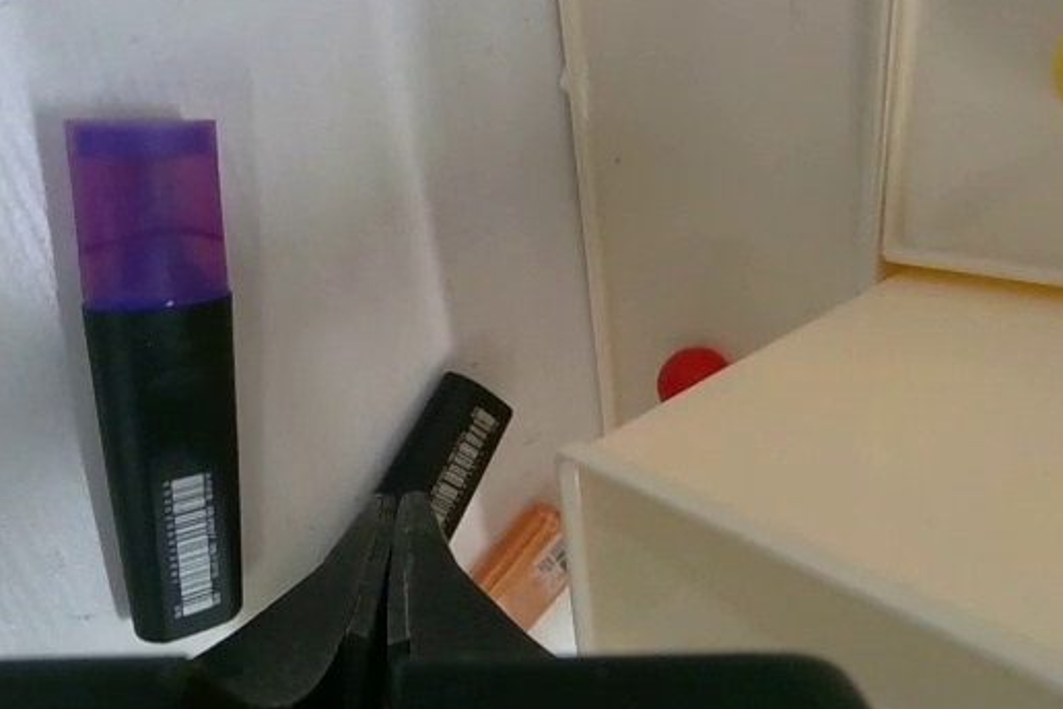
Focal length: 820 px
The purple cap: how wide? Reply in plain English. Answer: The purple cap measures 2.5 cm across.
Quick one: depth of the purple cap? Reply in plain English. Answer: The camera sees the purple cap at a depth of 14.1 cm.
